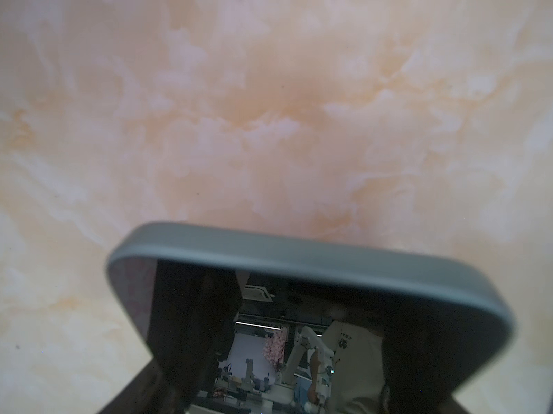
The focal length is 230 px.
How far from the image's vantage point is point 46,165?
75 millimetres

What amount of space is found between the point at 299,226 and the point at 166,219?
0.140ft

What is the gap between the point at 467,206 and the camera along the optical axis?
0.200 feet

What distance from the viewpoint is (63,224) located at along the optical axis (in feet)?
0.27

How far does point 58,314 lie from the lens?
100 millimetres

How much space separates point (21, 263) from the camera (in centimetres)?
9.3

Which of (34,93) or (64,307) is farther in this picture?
(64,307)

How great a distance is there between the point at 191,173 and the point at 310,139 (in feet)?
0.12

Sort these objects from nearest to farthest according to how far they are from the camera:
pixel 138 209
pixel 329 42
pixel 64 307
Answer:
1. pixel 329 42
2. pixel 138 209
3. pixel 64 307

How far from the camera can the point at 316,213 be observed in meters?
0.07

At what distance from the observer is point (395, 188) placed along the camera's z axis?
6.2 centimetres

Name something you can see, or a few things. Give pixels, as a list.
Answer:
- phone [317,273]

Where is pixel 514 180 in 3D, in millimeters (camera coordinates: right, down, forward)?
(61, -6, 57)

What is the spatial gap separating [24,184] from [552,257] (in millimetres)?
163

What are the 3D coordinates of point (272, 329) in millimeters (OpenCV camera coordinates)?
(-1, 40, 80)

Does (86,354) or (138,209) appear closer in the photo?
(138,209)

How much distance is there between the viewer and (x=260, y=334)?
0.268 ft

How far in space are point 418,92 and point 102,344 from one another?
0.14 metres
